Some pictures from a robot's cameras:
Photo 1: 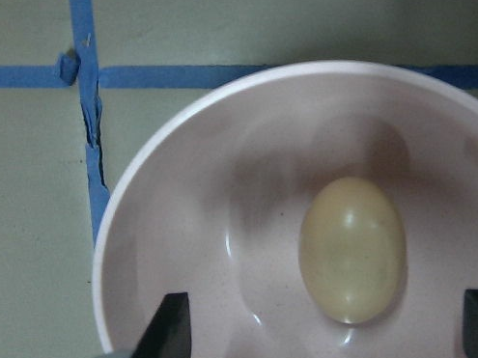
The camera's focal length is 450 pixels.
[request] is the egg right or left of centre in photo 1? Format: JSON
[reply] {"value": "right"}
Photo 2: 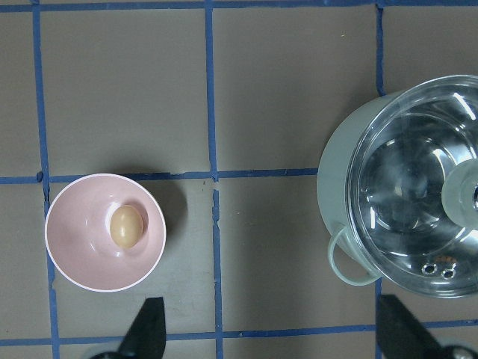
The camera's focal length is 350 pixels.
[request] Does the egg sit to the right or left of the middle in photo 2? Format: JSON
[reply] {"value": "left"}
